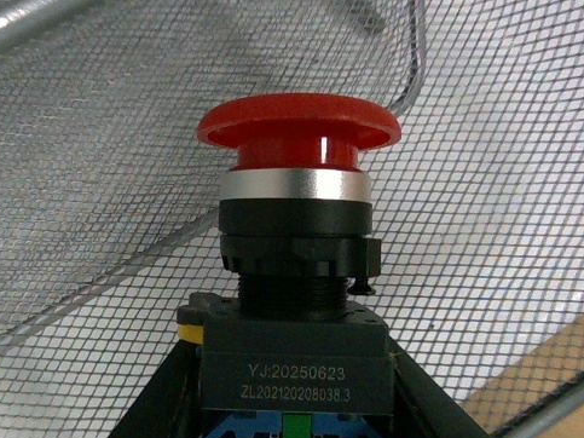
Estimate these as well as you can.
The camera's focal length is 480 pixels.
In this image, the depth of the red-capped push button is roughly 8.0 centimetres.
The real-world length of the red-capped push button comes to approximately 3.4 centimetres.
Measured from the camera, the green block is 7.7 centimetres away.
